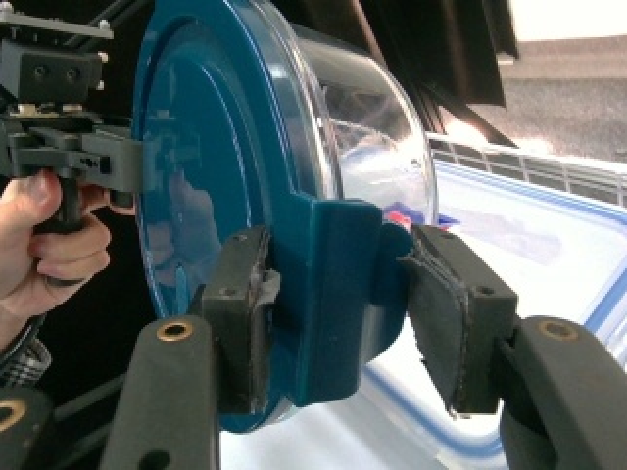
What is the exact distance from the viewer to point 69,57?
0.234 m

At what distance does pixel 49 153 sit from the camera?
205 mm

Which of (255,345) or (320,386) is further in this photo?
(320,386)

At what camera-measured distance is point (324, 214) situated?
3.27 inches

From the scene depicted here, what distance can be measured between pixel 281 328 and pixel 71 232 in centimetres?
21.1

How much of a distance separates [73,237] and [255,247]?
0.688 feet

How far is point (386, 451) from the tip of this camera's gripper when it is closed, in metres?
0.382

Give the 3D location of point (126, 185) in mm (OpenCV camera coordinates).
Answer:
(-93, -25, 209)

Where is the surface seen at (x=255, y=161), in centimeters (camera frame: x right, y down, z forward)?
(-1.4, -1.8, 10.4)

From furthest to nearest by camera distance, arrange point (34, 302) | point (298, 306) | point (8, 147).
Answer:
1. point (34, 302)
2. point (8, 147)
3. point (298, 306)

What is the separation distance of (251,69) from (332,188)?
35 millimetres

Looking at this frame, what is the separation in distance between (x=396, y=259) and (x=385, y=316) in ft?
0.047

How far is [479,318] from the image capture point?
0.070 meters

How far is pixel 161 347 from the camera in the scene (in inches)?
2.44

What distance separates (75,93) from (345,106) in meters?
0.200

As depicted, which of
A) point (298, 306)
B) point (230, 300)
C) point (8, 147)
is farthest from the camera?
point (8, 147)

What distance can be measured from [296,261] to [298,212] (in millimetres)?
10

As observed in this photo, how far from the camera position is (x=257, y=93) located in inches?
3.87

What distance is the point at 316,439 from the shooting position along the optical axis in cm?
46.9

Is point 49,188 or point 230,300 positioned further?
point 49,188

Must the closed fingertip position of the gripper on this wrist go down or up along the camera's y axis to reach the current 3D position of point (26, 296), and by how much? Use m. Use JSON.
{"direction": "down", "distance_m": 0.030}

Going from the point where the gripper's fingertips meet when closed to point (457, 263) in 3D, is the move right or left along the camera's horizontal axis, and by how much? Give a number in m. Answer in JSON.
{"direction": "right", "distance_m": 0.021}

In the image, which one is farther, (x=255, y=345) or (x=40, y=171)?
(x=40, y=171)

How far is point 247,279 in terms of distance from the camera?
0.072 m

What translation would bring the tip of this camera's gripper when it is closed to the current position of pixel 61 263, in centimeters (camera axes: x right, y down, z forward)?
(-15.6, 0.8, 13.6)

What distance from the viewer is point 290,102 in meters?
0.094

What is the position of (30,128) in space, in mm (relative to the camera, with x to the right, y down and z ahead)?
(-150, -57, 219)
